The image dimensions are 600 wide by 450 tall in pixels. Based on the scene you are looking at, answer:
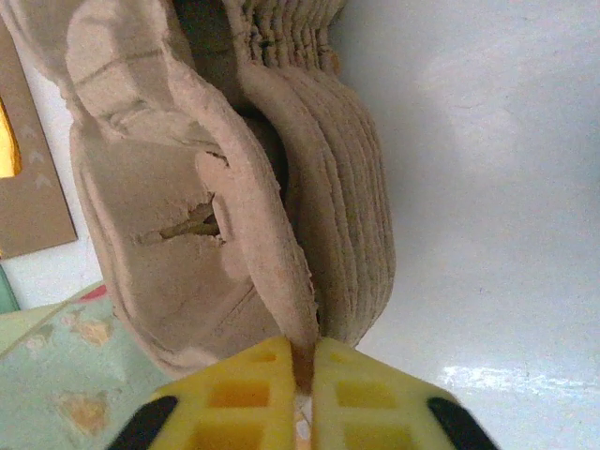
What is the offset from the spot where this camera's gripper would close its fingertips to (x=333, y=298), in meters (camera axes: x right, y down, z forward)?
(0.008, -0.013, 0.009)

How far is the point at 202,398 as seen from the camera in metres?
0.063

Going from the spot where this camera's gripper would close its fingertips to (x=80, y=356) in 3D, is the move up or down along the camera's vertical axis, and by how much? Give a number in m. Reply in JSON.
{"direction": "down", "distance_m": 0.029}

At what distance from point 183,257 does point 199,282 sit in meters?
0.013

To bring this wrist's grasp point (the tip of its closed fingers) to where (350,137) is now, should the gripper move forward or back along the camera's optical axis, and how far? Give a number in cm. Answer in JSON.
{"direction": "forward", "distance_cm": 1.8}

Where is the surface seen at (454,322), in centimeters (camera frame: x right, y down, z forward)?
(7.1, 4.4, 16.6)

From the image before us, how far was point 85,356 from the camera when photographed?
0.174 meters

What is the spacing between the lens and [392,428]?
0.058 meters

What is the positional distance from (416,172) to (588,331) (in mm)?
89

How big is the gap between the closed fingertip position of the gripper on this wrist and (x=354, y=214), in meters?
0.043

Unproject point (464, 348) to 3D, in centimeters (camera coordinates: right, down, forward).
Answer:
(7.6, 5.6, 16.6)

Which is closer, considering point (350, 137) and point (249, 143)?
point (249, 143)

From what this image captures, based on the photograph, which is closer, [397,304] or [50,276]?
[397,304]

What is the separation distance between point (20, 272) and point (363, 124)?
475 mm

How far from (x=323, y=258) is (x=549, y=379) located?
0.397 ft

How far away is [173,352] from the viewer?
0.457 ft

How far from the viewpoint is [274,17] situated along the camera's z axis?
0.362 ft

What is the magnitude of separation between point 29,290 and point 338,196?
1.543 ft

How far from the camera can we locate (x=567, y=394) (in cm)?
14.8

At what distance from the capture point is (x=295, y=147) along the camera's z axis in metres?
0.096

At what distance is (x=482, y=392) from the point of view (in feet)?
0.548

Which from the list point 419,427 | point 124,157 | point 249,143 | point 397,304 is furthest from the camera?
point 397,304

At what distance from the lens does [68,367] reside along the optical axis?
0.169m

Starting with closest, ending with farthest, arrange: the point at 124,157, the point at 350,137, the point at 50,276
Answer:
the point at 350,137
the point at 124,157
the point at 50,276

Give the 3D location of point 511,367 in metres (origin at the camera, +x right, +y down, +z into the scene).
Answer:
(0.092, 0.062, 0.157)

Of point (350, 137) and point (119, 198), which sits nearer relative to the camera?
point (350, 137)

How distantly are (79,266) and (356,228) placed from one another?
0.327 m
